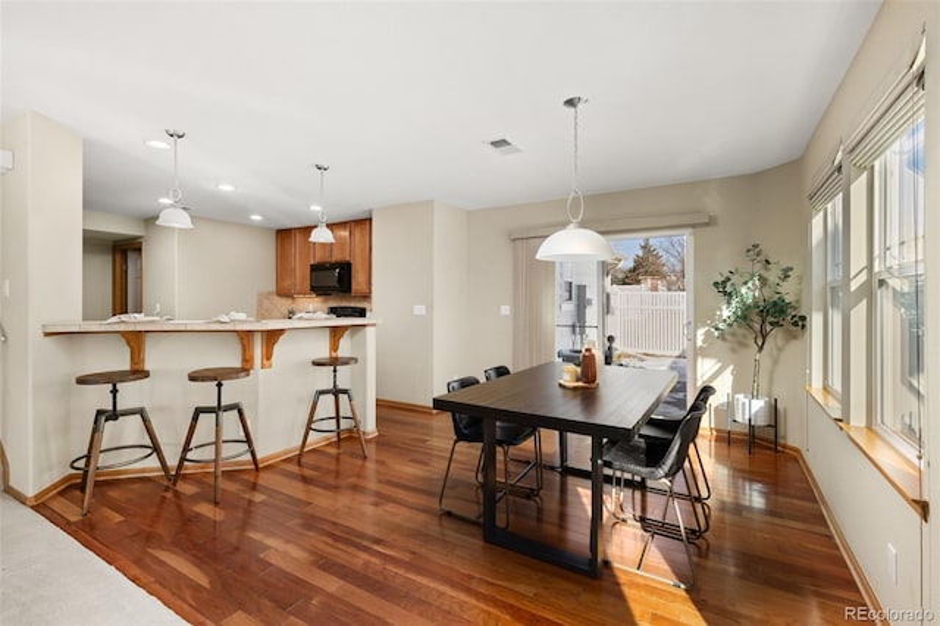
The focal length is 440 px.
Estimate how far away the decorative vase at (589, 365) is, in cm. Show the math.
Opposite edges: (588, 345), (589, 385)
Real size ≈ 25.1 cm
Apparent size = √((589 − 588)² + (385 − 345)²) = 40 px
Depth = focal length × real size / apparent size = 440 × 25.1 / 40 = 276.1 cm
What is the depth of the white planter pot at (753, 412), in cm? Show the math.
Opposite edges: (733, 409), (774, 409)
Real size ≈ 36.1 cm
Apparent size = 774 − 733 = 41 px
Depth = focal length × real size / apparent size = 440 × 36.1 / 41 = 387.4 cm
